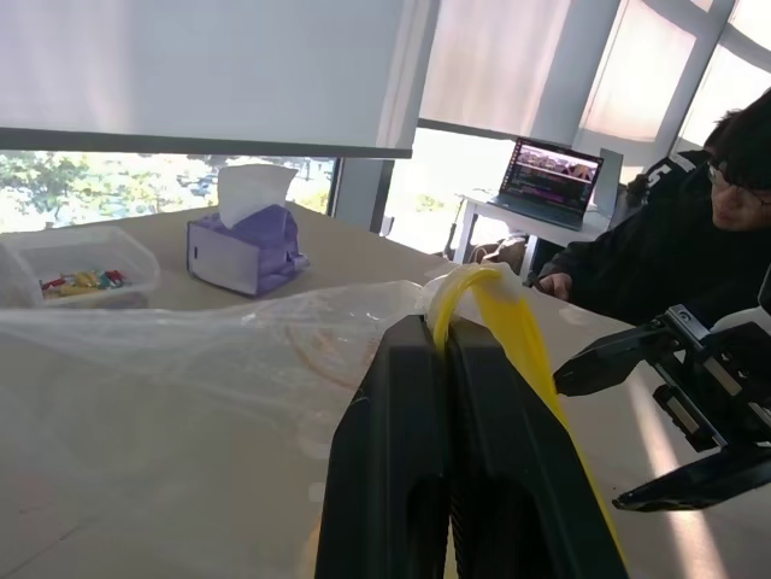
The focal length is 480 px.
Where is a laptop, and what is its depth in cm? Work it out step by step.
Position in the image: (553, 180)
Opposite edges: (505, 171), (590, 195)
Size in the image = sqrt((590 - 505)^2 + (195 - 171)^2) = 88 px
True size ≈ 28.7 cm
Distance from the camera = focal length * true size / size in the image = 480 * 28.7 / 88 = 156.5 cm
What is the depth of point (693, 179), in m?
1.002
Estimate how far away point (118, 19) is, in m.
0.733
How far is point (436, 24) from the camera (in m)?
1.346
